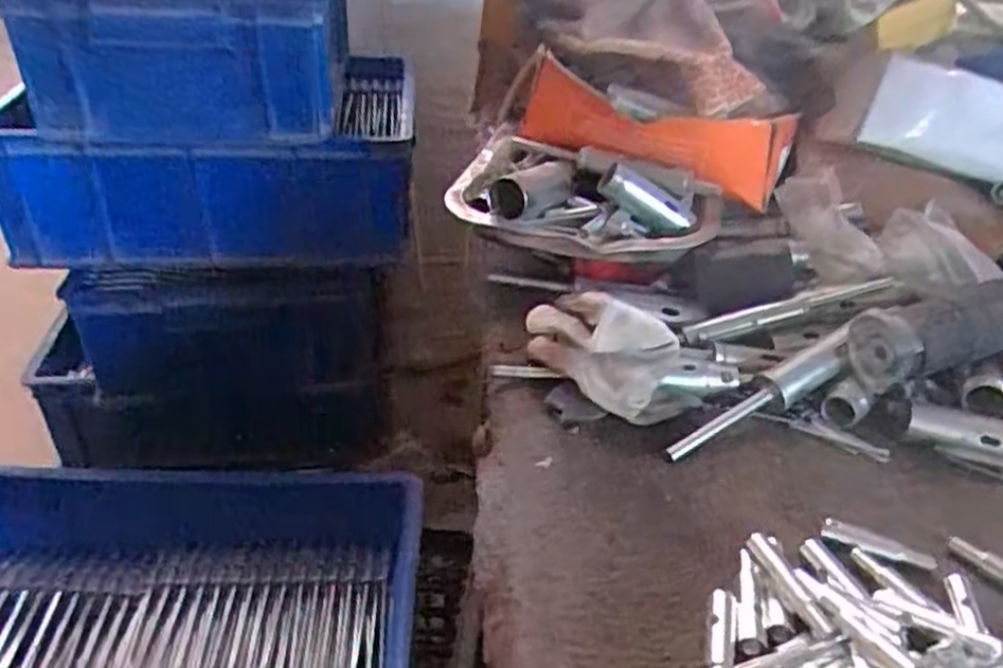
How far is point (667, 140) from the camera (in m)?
0.54
